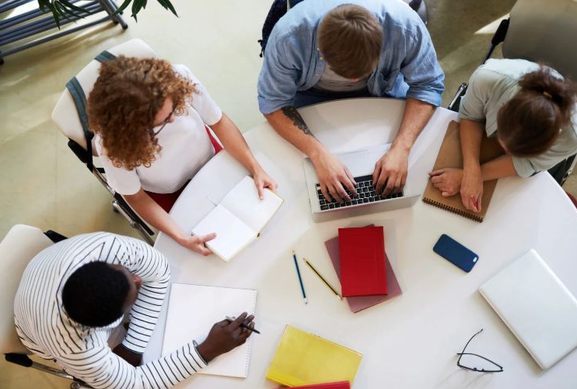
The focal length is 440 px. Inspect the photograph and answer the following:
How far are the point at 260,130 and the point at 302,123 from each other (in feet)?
0.50

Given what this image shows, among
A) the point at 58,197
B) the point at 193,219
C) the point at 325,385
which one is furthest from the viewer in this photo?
the point at 58,197

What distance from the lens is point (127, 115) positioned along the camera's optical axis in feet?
3.77

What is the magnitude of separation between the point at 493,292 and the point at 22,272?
4.55 feet

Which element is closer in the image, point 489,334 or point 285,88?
point 489,334

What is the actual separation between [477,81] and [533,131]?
303mm

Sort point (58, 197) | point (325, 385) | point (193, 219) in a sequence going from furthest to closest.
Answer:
point (58, 197) > point (193, 219) > point (325, 385)

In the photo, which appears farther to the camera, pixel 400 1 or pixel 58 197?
pixel 58 197

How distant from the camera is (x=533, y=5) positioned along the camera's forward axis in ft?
5.16

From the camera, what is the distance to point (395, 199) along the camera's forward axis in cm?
128

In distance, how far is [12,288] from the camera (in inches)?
50.3

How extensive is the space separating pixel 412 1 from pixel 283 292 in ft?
6.19

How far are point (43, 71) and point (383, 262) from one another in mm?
2501

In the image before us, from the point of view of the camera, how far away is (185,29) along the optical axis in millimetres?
2734

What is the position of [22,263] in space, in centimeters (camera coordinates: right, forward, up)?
(-81, 132, -21)

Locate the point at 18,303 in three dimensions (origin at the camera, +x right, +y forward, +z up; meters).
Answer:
(-0.74, 1.20, -0.30)

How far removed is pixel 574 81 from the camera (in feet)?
5.34

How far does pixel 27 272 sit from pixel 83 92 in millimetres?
623

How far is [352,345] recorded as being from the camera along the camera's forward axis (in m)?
1.22

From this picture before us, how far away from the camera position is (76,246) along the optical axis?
1.21 m

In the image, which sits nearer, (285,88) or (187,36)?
(285,88)

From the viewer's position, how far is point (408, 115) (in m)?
1.45

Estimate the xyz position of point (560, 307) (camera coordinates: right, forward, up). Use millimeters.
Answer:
(743, 1193, -311)
